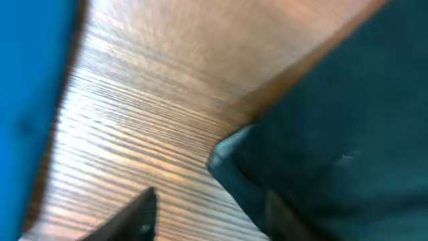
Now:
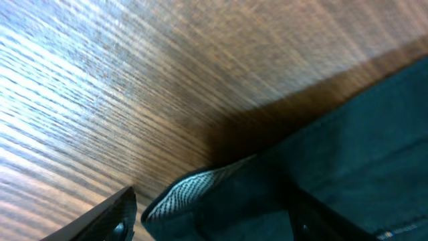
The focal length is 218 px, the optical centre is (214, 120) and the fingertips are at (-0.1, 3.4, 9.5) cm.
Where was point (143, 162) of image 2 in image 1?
[195, 140]
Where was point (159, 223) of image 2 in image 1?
[217, 170]
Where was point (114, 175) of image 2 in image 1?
[179, 150]
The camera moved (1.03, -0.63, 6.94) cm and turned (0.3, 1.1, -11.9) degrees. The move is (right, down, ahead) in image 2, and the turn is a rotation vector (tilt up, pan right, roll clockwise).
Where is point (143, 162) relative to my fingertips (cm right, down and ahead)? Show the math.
Same point in image 1: (195, 140)
Lens distortion: small
Without the rotation = (195, 140) rotated by (-0.3, -1.1, 11.9) degrees = (187, 136)
Parallax in x = 187 - 143 = 44 px
Pixels from centre = 187 - 214 = -27 px
Depth = (focal length * move right - pixels from centre * move ahead) / parallax = (218 * 1.03 - (-27) * 6.94) / 44 = (224.54 - (-187.38)) / 44 = 411.92 / 44 = 9.4 cm
Right of the camera = (x - centre x) * depth / focal length = (143 - 214) * 9.4 / 218 = -3.1 cm
Down from the camera = (y - centre y) * depth / focal length = (162 - 120) * 9.4 / 218 = 1.8 cm
Offset = (right, down, depth) - fingertips = (-3.1, 1.8, 9.4) - (-0.1, 3.4, 9.5) = (-3.0, -1.6, -0.1) cm
Is that point where the fingertips would close? maybe
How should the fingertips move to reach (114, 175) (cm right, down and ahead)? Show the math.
Same point in image 1: (179, 150)
Lens distortion: small
Without the rotation = (179, 150) rotated by (-0.3, -1.1, 11.9) degrees = (169, 143)
Parallax in x = 169 - 114 = 55 px
Pixels from centre = 169 - 214 = -45 px
Depth = (focal length * move right - pixels from centre * move ahead) / parallax = (218 * 1.03 - (-45) * 6.94) / 55 = (224.54 - (-312.3)) / 55 = 536.84 / 55 = 9.8 cm
Right of the camera = (x - centre x) * depth / focal length = (114 - 214) * 9.8 / 218 = -4.5 cm
Down from the camera = (y - centre y) * depth / focal length = (175 - 120) * 9.8 / 218 = 2.5 cm
Offset = (right, down, depth) - fingertips = (-4.5, 2.5, 9.8) - (-0.1, 3.4, 9.5) = (-4.4, -0.9, 0.3) cm
Is that point where the fingertips would close? maybe
